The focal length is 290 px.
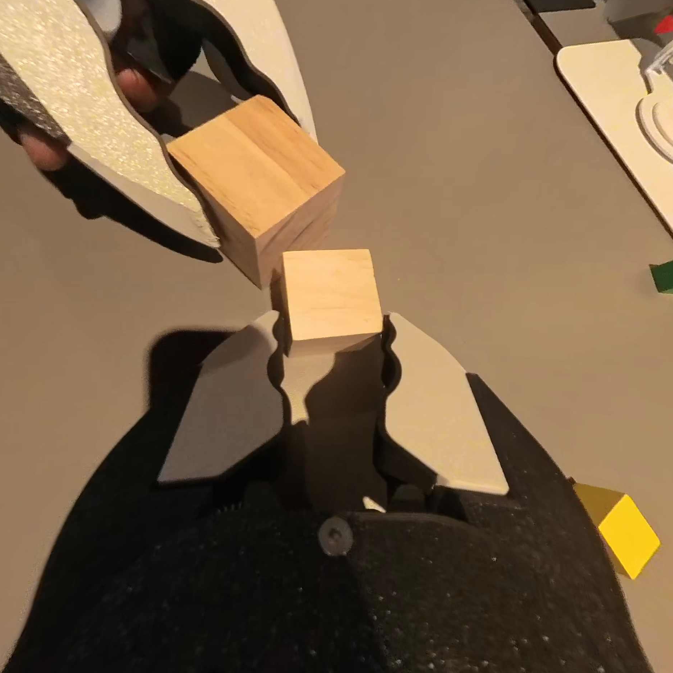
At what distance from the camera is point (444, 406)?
78 mm

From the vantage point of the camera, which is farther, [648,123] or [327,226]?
[648,123]

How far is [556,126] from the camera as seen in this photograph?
241 millimetres

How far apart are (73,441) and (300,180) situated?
0.471ft

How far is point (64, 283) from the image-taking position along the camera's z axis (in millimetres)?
136

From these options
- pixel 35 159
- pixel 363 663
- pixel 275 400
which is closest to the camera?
pixel 363 663

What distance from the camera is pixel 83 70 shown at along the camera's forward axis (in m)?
0.09

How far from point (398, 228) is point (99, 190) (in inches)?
6.56

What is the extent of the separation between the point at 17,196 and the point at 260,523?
0.648 ft

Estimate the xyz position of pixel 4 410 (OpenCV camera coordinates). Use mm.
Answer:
(-137, 30, 119)

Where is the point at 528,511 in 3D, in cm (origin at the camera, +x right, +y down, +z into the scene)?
(3.7, 3.3, 5.7)

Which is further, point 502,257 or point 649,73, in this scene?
point 649,73

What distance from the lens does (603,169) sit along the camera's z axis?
0.24m

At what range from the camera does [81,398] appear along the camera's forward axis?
0.412 feet

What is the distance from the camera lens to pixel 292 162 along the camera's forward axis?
0.387 ft

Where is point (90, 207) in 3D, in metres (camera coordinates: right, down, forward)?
(-0.126, -0.066, 0.147)

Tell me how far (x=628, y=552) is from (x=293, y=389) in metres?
0.17

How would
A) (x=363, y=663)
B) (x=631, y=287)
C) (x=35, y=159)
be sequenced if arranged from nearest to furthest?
(x=363, y=663), (x=35, y=159), (x=631, y=287)

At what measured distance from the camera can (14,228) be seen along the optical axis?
13.7cm

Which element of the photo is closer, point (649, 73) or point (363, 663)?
point (363, 663)

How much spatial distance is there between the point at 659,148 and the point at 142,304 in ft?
1.37

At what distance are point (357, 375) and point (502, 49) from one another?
0.32 meters

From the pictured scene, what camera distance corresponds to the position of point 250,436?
0.07 meters
